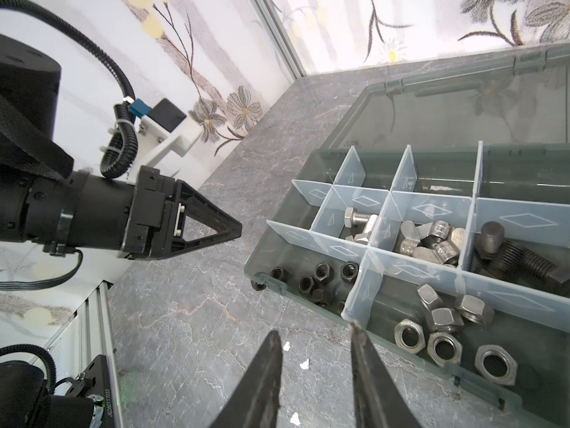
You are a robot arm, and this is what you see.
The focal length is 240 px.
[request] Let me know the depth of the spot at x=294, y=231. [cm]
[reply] The distance from the camera to the spot at x=294, y=231 is 28.5 cm.
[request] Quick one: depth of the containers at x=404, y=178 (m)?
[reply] The containers at x=404, y=178 sits 0.254 m from the camera.
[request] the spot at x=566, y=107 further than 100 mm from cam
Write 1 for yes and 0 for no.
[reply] 1
